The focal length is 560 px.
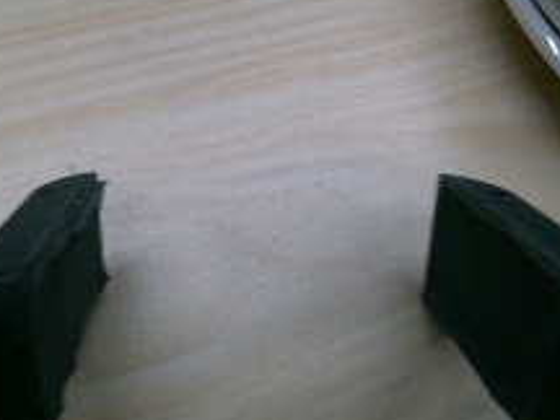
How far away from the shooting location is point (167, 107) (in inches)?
4.88

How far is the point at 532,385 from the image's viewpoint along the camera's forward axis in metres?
0.07

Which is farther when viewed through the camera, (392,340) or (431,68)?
(431,68)

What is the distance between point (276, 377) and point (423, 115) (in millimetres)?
68

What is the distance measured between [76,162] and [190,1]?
0.177 ft

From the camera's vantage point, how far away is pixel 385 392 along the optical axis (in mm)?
101

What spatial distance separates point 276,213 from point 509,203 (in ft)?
0.15

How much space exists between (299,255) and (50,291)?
0.05 m

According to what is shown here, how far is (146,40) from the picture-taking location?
13.3 cm

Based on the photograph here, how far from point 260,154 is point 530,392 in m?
0.07

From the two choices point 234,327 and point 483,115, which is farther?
point 483,115

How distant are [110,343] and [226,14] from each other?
0.280 feet

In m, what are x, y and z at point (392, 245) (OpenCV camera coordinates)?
(0.022, 0.007, 0.115)

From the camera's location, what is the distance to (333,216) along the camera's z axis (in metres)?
0.12

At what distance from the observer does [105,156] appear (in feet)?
0.38

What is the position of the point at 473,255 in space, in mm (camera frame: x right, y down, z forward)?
(27, 6, 82)

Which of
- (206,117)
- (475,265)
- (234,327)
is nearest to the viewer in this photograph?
(475,265)

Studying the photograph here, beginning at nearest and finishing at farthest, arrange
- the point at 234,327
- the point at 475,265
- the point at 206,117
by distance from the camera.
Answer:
the point at 475,265 → the point at 234,327 → the point at 206,117

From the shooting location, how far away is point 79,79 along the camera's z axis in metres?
0.12

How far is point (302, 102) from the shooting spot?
129mm

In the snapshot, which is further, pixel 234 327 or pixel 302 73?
pixel 302 73

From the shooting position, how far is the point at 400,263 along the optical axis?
0.11 meters

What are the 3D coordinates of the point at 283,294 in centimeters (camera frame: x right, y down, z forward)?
(0.0, 1.6, 10.7)
